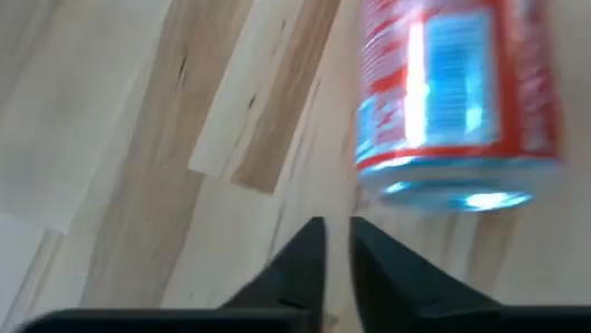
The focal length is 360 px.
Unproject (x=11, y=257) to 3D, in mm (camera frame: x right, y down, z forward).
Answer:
(-135, 43, 174)

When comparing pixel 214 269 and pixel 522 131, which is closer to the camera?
pixel 522 131

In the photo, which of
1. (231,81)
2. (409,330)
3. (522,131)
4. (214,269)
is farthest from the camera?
(231,81)

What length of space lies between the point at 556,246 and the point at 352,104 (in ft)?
0.346

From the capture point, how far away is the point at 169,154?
0.176 metres

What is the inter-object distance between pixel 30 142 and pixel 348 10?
6.88 inches

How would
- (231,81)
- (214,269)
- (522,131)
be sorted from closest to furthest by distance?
(522,131), (214,269), (231,81)

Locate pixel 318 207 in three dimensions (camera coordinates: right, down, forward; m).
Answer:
(0.010, 0.018, 0.161)

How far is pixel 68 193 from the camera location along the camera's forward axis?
0.585 ft

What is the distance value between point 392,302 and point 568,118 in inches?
5.64

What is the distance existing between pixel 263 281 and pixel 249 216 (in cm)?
9.9

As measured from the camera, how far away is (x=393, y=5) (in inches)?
4.49

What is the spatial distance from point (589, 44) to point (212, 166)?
0.602ft

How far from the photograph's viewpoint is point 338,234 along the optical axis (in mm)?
158

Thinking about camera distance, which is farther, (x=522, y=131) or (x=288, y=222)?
(x=288, y=222)

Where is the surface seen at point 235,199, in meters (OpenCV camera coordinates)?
(-0.027, 0.015, 0.167)

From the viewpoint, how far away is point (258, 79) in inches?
7.06

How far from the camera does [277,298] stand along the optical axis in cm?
6.0

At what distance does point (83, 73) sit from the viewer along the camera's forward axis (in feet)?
0.632

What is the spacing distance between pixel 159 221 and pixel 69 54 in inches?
4.19

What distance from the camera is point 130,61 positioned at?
0.191 metres

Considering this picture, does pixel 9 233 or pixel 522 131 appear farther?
pixel 9 233

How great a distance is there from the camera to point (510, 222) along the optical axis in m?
0.150
